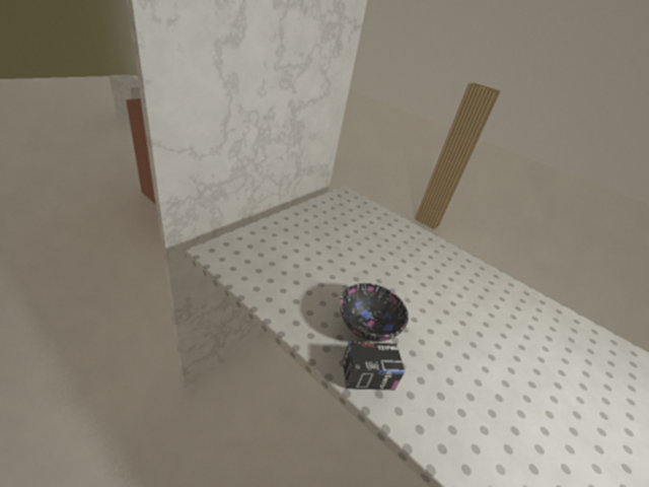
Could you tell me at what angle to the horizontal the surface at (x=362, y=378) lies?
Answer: approximately 90 degrees
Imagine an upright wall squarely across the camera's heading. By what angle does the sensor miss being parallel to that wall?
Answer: approximately 36 degrees
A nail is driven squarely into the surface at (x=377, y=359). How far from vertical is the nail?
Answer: approximately 0 degrees
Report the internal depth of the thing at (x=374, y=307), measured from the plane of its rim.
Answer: approximately 5.6 centimeters
